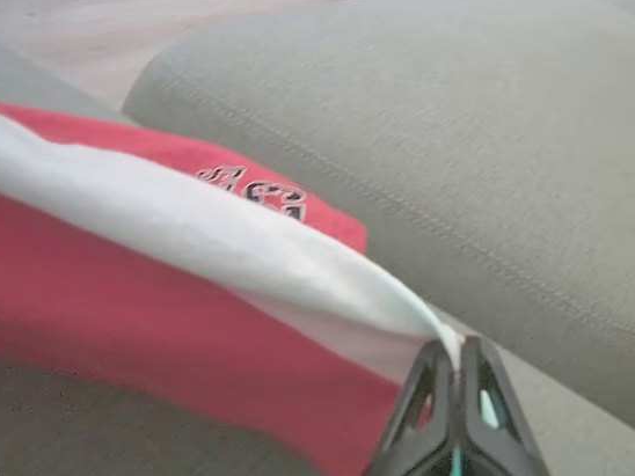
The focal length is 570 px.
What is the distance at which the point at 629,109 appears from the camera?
66.9cm

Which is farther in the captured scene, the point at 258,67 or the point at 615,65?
the point at 615,65

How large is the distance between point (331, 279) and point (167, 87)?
18.70 inches

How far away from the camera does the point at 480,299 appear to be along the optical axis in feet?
1.40

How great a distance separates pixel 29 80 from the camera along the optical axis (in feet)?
1.42

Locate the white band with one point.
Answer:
(454, 351)

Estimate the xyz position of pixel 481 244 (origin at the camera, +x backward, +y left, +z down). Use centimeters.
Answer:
(-43.3, -12.6, 0.4)

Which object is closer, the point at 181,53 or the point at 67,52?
the point at 181,53

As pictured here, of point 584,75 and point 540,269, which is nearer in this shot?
point 540,269

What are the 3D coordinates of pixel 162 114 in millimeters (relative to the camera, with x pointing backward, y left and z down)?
(-543, 127, -103)

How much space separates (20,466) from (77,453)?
0.02 metres

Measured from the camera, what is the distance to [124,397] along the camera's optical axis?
0.22m

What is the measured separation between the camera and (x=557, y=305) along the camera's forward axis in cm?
40.7

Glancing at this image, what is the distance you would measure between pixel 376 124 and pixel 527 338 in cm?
22.3

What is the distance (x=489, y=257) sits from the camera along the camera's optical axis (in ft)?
1.41

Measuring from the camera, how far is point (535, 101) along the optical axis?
59.4 centimetres

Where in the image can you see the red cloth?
(55, 255)

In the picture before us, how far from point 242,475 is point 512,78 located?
0.55m

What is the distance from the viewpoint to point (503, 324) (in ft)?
1.38
